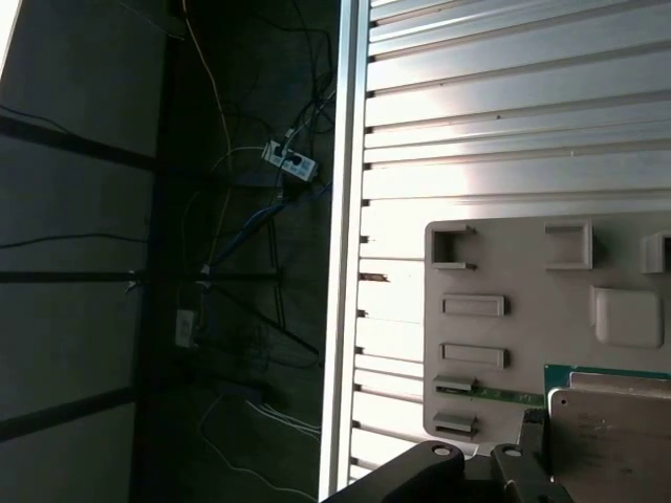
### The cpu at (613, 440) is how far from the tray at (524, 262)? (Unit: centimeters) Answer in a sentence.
The distance separating the tray at (524, 262) and the cpu at (613, 440) is roughly 14.1 centimeters.

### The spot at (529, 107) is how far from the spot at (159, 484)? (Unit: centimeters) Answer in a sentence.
The distance separating the spot at (159, 484) and the spot at (529, 107) is roughly 88.4 centimeters.

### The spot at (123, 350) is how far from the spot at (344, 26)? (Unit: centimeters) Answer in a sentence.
The distance separating the spot at (344, 26) and the spot at (123, 350) is roughly 73.0 centimeters.

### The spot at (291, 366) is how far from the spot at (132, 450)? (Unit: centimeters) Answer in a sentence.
The distance separating the spot at (132, 450) and the spot at (291, 366) is roughly 38.9 centimeters.

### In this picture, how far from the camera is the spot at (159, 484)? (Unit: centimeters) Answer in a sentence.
Looking through the camera, the spot at (159, 484) is about 79.9 centimeters away.

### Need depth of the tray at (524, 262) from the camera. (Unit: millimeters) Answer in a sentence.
The depth of the tray at (524, 262) is 263 millimeters.

